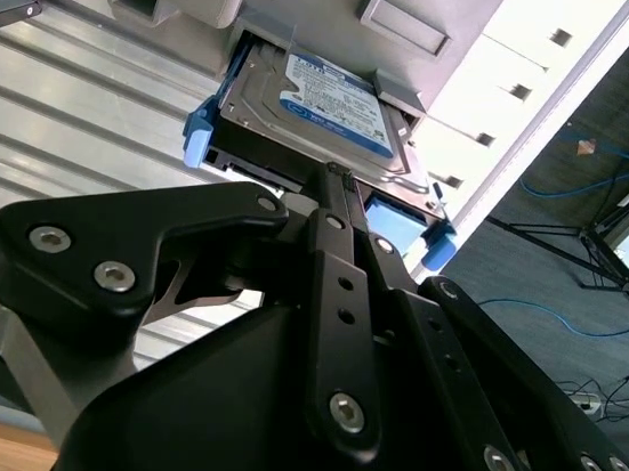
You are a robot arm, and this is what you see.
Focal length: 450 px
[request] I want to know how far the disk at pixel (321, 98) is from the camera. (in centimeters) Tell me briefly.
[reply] From where the picture was taken, the disk at pixel (321, 98) is about 22.2 cm away.
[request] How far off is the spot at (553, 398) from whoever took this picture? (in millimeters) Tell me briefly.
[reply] From where the picture was taken, the spot at (553, 398) is about 93 mm away.
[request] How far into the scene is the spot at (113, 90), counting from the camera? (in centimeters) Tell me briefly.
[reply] The depth of the spot at (113, 90) is 31.1 cm.
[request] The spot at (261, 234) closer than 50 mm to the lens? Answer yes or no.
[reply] No
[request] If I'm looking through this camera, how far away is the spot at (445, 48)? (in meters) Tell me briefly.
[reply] Looking through the camera, the spot at (445, 48) is about 0.278 m away.
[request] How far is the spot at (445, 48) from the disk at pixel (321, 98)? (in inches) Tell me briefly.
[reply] As the crow flies, the spot at (445, 48) to the disk at pixel (321, 98) is 4.2 in.
